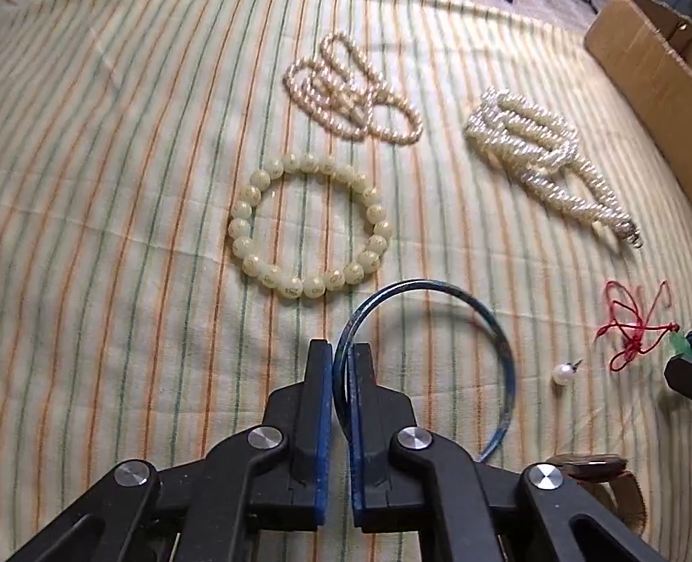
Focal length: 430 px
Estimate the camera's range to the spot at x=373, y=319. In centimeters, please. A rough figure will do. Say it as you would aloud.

fifteen centimetres

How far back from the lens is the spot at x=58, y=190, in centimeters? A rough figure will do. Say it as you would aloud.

fourteen centimetres

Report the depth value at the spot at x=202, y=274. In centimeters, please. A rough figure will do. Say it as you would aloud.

fourteen centimetres

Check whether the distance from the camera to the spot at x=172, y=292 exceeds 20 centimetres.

nope

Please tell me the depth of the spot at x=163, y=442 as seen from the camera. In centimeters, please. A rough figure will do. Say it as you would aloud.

twelve centimetres

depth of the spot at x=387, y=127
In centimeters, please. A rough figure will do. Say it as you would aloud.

eighteen centimetres

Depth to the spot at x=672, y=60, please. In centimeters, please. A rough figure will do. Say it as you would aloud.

eighteen centimetres

